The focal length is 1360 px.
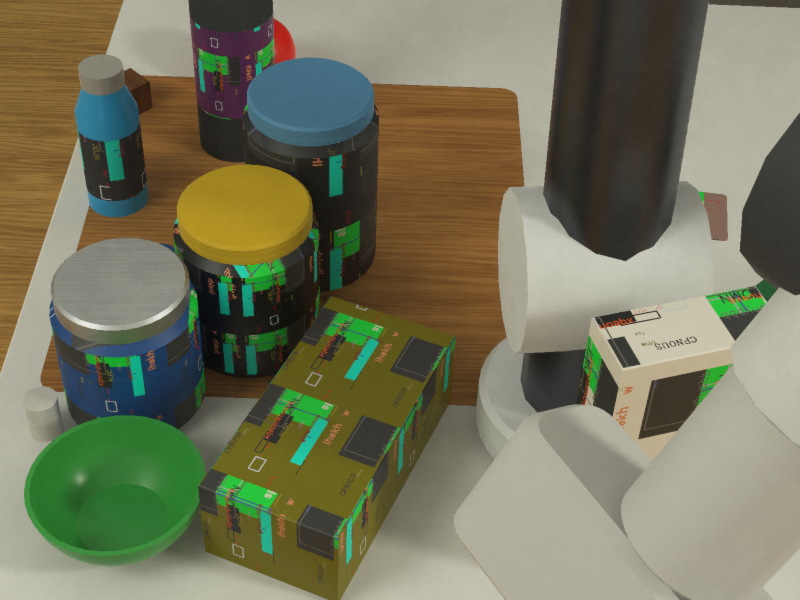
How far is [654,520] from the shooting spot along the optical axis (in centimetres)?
47.5

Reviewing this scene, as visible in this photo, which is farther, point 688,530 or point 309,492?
point 309,492

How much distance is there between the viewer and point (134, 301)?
2.557 ft

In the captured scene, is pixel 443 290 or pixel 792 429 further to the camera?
pixel 443 290

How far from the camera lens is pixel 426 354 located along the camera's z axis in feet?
2.67

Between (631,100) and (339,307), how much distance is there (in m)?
0.25

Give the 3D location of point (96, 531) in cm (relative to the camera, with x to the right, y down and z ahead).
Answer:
(-17.4, 13.3, 78.0)

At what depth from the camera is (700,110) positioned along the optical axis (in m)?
1.11

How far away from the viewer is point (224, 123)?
101.4 centimetres

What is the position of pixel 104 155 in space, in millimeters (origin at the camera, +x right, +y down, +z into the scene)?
(-206, -101, 949)

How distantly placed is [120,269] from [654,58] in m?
0.34

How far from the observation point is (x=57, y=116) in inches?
85.17

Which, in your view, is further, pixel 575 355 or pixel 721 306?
pixel 575 355

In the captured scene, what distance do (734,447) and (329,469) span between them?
1.098 ft

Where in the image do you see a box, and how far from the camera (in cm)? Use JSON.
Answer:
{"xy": [328, 448], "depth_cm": 75.7}

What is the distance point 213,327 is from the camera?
2.765ft

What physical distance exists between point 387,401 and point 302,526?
9.9 centimetres

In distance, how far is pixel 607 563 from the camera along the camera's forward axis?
1.610 ft
